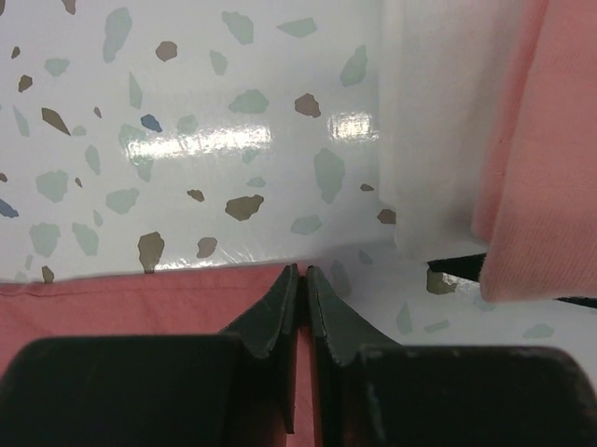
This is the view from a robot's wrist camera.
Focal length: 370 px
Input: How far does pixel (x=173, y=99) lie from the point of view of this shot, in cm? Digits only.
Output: 15.9
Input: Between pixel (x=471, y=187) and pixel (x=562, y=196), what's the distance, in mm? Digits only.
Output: 27
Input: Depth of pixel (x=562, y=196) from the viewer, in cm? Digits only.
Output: 6.9
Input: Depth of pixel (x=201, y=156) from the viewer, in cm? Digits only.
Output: 16.4
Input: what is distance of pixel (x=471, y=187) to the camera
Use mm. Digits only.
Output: 95
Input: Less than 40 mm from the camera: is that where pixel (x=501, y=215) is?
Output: No.
